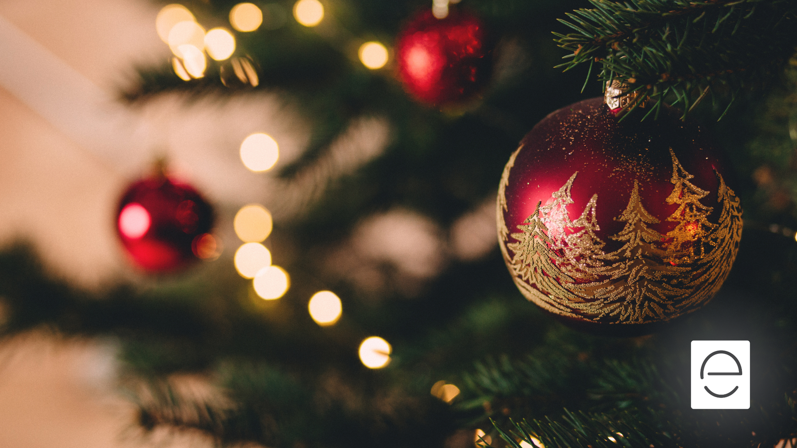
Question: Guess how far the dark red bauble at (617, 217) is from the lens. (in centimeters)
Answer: 15.7 centimeters

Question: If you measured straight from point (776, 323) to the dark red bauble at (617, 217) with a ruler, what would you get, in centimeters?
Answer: 10.9 centimeters

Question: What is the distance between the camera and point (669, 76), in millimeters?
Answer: 151 millimeters

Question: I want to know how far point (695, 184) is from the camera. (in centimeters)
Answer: 16.0 centimeters

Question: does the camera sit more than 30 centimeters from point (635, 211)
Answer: no

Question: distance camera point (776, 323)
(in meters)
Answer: 0.206 meters

